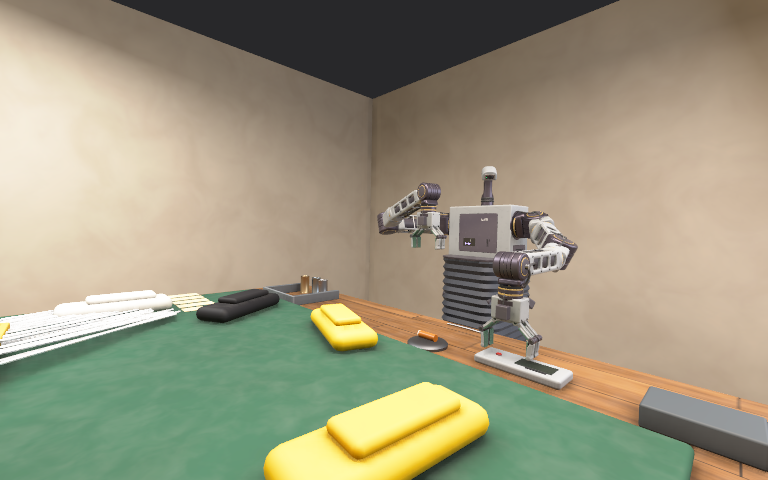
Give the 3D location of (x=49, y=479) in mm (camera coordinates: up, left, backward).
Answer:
(-305, 426, -427)

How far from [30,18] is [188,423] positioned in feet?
10.031

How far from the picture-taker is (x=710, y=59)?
6.526 feet

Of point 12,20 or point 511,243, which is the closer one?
point 511,243

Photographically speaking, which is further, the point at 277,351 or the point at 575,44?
the point at 575,44

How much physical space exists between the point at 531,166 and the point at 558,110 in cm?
45.2

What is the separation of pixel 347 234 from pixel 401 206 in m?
2.540

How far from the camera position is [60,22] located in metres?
2.249

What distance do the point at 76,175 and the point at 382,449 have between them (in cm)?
295.5

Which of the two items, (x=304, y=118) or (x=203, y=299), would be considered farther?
(x=304, y=118)

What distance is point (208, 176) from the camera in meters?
2.913

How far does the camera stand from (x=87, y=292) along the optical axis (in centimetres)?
239.7

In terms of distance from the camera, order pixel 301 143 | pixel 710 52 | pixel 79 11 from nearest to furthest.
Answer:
1. pixel 710 52
2. pixel 79 11
3. pixel 301 143

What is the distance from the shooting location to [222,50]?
295.1cm

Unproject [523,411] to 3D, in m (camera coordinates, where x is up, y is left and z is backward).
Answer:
(-0.313, -0.254, -0.611)

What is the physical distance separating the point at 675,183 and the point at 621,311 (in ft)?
2.940

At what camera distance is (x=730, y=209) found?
6.348 ft

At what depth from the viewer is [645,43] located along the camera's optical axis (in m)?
2.210

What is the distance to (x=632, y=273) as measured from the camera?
2.272 meters

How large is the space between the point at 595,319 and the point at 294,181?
292.7cm

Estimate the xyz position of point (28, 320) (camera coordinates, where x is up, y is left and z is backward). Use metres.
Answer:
(-0.236, 1.041, -0.982)

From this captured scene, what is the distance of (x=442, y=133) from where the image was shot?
3402 millimetres

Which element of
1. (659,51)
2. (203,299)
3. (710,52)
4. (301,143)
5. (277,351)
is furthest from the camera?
(301,143)
